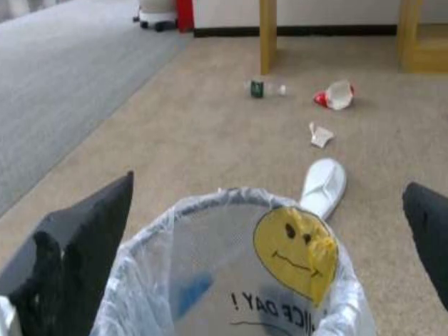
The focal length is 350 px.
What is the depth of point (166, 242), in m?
0.41
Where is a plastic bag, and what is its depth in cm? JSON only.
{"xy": [234, 315], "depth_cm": 48.5}
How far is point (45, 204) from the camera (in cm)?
97.5
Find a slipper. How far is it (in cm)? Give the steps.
Position in the image: (327, 177)
Opposite edges: (305, 178), (342, 196)
Size in pixels = √((342 − 305)² + (196 − 178)²) = 41 px
Real size ≈ 10.1 cm
Depth = focal length × real size / size in pixels = 350 × 10.1 / 41 = 86.2 cm
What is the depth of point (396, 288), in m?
0.67
